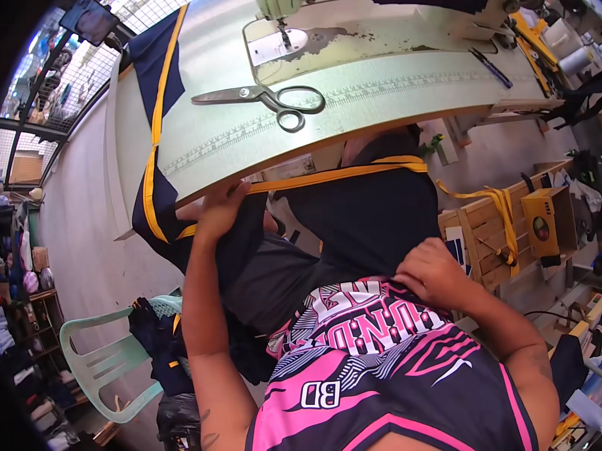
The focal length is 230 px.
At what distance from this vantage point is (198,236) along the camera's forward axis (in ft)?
1.183

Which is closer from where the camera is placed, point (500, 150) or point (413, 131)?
point (413, 131)

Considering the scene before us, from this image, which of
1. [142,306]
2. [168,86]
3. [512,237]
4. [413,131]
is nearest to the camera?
[168,86]

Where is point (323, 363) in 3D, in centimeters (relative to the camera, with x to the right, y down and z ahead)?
(2.2, 16.7, 24.2)

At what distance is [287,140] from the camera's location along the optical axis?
299mm

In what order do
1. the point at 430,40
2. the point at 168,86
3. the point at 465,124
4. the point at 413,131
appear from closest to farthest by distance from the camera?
the point at 430,40 → the point at 168,86 → the point at 413,131 → the point at 465,124

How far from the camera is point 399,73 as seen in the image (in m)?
0.269

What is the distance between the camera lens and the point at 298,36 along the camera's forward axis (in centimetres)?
28.8

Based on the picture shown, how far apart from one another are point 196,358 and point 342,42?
1.837 ft

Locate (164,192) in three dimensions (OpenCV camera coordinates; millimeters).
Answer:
(-226, -54, 330)

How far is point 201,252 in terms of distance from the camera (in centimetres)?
35.7

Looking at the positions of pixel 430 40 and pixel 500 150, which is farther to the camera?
pixel 500 150

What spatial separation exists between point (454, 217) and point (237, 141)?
577 millimetres

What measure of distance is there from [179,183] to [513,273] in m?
0.913

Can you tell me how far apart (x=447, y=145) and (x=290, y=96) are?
2.548ft

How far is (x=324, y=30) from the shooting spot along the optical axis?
0.923 feet

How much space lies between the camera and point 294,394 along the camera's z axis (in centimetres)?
20.9

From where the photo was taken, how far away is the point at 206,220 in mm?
362

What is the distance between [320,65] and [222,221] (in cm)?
29.4

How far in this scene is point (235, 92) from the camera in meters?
0.294

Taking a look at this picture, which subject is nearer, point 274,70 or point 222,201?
point 274,70

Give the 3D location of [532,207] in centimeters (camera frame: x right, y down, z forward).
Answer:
(69.0, -6.2, 42.8)

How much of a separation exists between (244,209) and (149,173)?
189 millimetres
